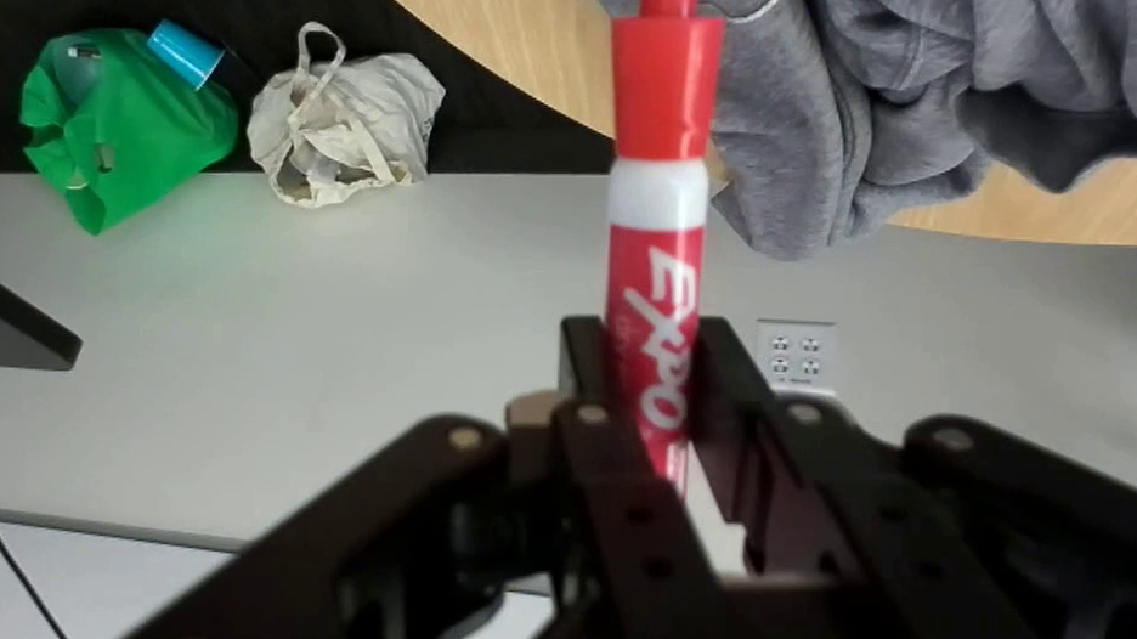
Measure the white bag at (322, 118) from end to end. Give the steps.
Real size ≈ 32.2 cm
Edge pixels: (256, 95), (426, 156)
Size in the image = √((426 - 256)² + (156 - 95)²) = 181 px
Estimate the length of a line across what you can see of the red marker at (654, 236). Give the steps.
Real size ≈ 1.5 cm
Edge pixels: (610, 233), (701, 241)
Size in the image = √((701 - 610)² + (241 - 233)²) = 91 px
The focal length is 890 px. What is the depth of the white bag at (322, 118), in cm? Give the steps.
Distance = focal length · real size / size in the image = 890 · 32.2 / 181 = 158.3 cm
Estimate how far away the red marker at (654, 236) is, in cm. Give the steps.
Distance = focal length · real size / size in the image = 890 · 1.5 / 91 = 14.7 cm
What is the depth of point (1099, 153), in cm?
36.8
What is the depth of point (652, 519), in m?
0.10
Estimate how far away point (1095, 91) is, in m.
0.35
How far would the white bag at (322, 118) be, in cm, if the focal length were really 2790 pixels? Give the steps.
Distance = focal length · real size / size in the image = 2790 · 32.2 / 181 = 496.3 cm
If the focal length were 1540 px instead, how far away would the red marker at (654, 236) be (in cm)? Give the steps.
Distance = focal length · real size / size in the image = 1540 · 1.5 / 91 = 25.4 cm
